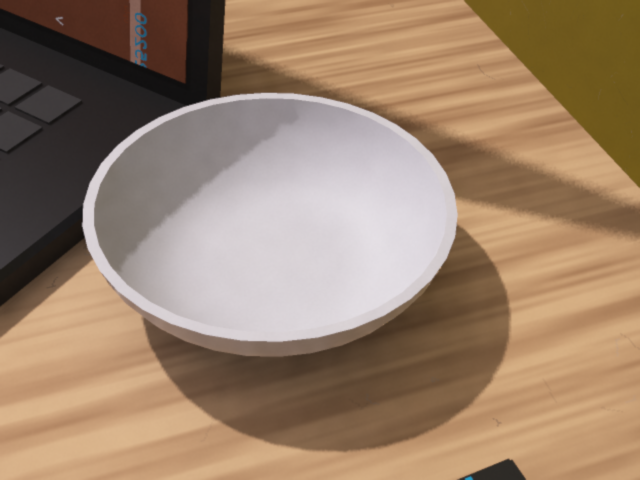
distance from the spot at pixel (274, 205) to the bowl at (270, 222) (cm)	0.8
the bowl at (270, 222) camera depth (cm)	28.4
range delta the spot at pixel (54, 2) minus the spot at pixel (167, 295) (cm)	6.9
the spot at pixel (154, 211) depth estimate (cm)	27.7
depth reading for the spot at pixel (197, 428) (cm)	23.3
